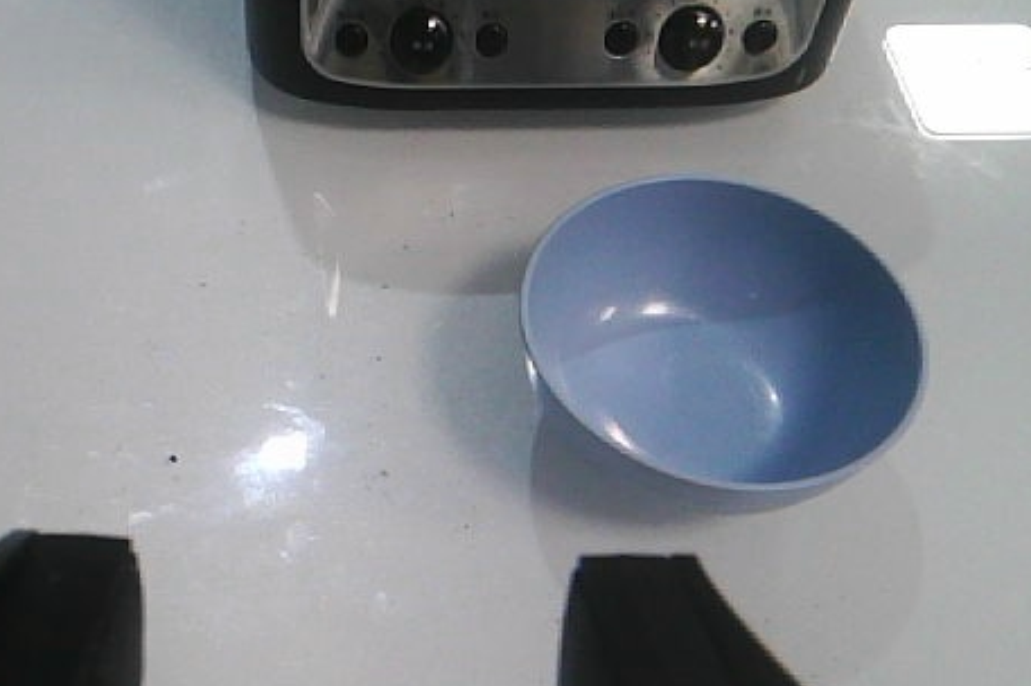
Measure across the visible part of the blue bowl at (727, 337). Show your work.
Physical span ≈ 13.3 cm
Edges: (526, 269), (916, 399)
Span in the image = sqrt((916 - 526)^2 + (399 - 269)^2) = 411 px
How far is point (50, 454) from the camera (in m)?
0.41
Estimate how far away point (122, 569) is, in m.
0.11
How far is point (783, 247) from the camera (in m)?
0.42
